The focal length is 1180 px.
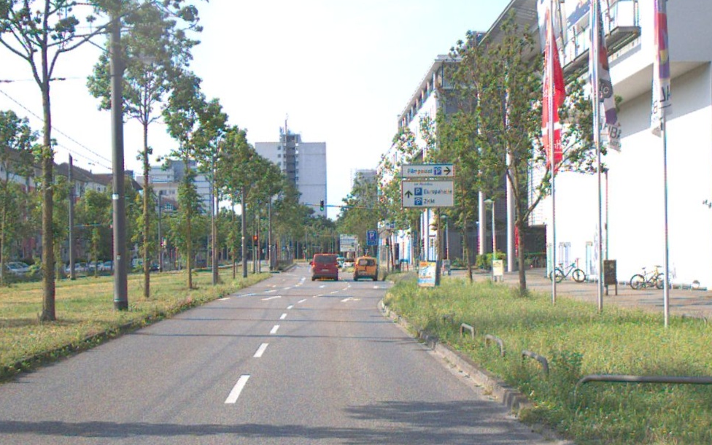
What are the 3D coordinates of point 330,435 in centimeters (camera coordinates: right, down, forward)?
(-22, 182, 1048)

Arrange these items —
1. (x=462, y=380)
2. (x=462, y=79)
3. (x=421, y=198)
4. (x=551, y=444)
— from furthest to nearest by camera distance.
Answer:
(x=421, y=198), (x=462, y=79), (x=462, y=380), (x=551, y=444)

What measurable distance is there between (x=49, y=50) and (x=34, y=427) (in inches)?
566

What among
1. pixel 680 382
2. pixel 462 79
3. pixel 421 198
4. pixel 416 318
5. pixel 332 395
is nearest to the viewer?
pixel 680 382

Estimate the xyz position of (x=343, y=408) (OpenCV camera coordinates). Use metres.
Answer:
(-0.13, 1.88, 12.45)

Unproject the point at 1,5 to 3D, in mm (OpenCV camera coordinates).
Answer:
(-6394, -3730, 21351)

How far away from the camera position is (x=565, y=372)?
44.2ft

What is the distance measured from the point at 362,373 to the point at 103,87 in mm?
22535

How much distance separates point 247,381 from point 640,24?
35.5m

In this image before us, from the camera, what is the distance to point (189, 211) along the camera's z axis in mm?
49675

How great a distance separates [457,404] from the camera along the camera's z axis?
12872 mm

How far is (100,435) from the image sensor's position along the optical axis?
10210 mm

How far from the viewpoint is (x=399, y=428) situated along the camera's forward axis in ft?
36.2

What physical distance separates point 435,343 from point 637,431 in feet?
36.0

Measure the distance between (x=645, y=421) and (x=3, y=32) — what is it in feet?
54.5

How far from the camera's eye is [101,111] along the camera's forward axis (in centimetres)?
3582

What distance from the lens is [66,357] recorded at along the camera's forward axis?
18141 mm

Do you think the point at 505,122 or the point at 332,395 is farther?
the point at 505,122

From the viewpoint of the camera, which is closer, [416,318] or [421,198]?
[416,318]

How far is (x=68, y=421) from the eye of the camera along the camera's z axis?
11.1m

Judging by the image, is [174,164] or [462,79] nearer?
[462,79]

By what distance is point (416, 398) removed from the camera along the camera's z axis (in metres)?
13.4

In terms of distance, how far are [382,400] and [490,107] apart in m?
25.0
